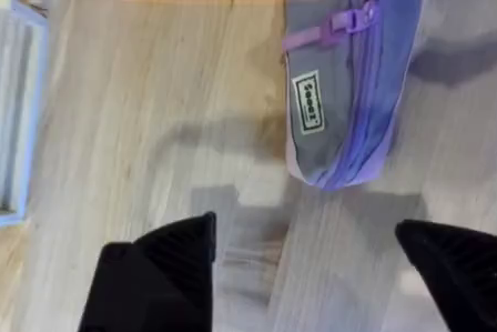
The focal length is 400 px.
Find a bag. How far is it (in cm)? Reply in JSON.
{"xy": [352, 90], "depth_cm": 24.3}
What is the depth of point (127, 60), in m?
0.351
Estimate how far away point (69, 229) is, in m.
0.369
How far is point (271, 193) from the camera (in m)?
0.336
